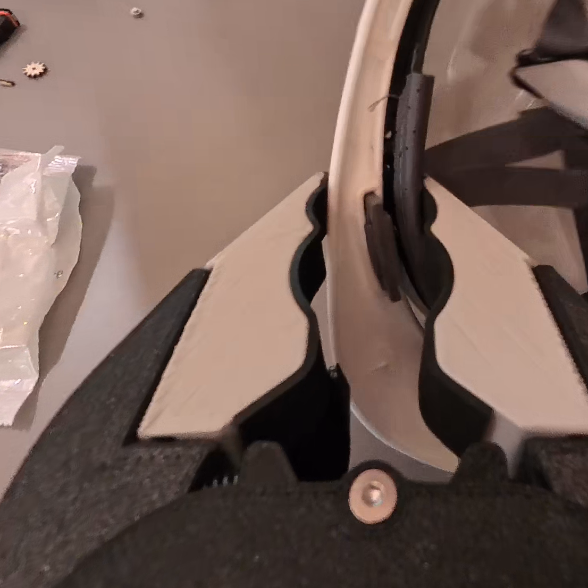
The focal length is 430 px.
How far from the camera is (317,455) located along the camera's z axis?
224 mm

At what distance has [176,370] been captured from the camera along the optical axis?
0.079 metres

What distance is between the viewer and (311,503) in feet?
0.185

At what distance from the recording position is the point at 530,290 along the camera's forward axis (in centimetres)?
8.1

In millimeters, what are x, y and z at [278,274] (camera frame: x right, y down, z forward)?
(-2, -5, 94)

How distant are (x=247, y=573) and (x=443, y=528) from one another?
0.071 ft

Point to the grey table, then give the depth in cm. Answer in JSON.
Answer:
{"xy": [200, 95], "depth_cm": 31.8}

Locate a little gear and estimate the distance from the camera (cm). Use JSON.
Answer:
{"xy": [33, 70], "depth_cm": 33.6}

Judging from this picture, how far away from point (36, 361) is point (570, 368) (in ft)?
0.840

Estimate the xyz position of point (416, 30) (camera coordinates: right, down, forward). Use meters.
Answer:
(0.035, -0.076, 0.109)

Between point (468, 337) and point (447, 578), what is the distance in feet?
0.123

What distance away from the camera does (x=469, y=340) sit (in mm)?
74

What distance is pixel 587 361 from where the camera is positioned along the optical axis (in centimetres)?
6.7

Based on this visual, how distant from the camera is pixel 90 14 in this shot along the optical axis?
360 millimetres

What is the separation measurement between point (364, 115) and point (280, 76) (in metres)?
0.239

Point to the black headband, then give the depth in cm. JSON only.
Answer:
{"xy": [412, 150], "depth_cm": 11.2}

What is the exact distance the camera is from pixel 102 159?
0.305 metres
